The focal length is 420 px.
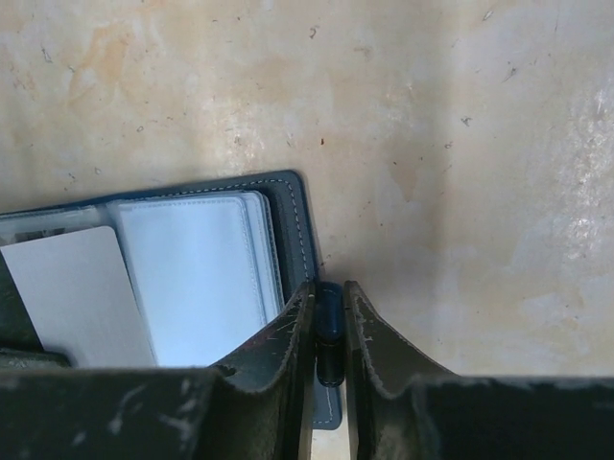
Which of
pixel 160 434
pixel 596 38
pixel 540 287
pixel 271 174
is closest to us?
pixel 160 434

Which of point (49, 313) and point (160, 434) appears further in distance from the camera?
point (49, 313)

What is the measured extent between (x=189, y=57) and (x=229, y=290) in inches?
3.34

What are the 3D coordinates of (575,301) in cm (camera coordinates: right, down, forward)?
(8.5, 2.3, 12.4)

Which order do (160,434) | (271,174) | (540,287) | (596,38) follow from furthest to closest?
(271,174) > (540,287) > (596,38) > (160,434)

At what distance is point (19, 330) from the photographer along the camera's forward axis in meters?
0.164

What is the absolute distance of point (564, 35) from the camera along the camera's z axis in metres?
0.107

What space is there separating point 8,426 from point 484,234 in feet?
0.411

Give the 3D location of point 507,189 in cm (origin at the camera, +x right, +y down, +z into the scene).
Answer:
(6.2, -1.3, 12.2)

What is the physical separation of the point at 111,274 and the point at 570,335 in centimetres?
17.0

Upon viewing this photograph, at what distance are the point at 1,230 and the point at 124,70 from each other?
81 millimetres

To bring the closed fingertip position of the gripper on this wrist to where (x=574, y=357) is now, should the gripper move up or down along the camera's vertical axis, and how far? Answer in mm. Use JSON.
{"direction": "down", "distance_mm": 21}

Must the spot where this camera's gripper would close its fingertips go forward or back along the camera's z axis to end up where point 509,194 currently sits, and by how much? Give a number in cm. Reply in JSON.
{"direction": "back", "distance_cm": 2.6}

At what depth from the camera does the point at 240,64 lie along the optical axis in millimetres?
142

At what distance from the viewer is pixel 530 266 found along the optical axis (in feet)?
0.414

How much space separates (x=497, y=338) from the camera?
0.136 metres

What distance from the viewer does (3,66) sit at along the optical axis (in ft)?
0.579

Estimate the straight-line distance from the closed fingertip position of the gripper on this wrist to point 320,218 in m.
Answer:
0.026

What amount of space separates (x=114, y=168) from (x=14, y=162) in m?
0.053

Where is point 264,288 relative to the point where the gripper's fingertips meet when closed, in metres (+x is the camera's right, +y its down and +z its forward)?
(-0.025, 0.000, 0.007)

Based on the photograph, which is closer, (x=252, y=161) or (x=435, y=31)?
(x=435, y=31)

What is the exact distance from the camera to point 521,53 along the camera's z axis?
0.112 meters

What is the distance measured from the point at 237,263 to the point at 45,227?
0.083 metres

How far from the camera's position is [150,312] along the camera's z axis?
177 mm

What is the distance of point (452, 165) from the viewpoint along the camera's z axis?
12.6cm

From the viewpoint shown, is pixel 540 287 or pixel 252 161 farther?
pixel 252 161

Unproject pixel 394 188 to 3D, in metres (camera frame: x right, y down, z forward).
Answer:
(0.029, -0.014, 0.135)
